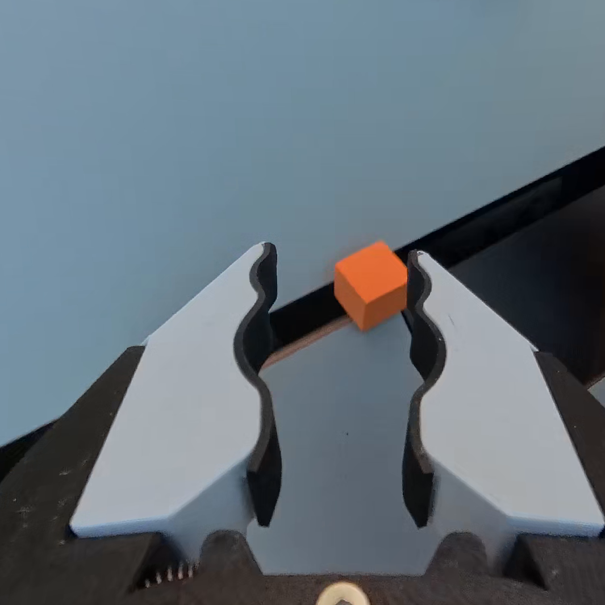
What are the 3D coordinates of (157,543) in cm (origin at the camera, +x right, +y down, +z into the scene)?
(-1.9, 3.2, 6.3)

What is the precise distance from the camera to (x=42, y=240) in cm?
18.7

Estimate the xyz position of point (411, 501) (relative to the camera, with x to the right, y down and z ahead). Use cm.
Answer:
(2.0, 3.5, 7.9)

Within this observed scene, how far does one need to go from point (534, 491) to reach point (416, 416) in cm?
2.1

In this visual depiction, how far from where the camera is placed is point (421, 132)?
224 millimetres

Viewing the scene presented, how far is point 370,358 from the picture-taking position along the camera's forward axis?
0.212 metres

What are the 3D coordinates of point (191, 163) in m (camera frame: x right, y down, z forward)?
(-0.045, -0.059, 0.200)

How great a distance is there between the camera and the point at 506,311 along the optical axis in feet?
0.750

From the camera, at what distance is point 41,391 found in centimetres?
18.4

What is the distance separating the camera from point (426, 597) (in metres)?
0.050

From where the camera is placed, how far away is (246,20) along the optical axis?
20.9cm

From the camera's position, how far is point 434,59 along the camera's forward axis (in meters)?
0.228

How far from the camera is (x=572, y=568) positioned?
0.055m
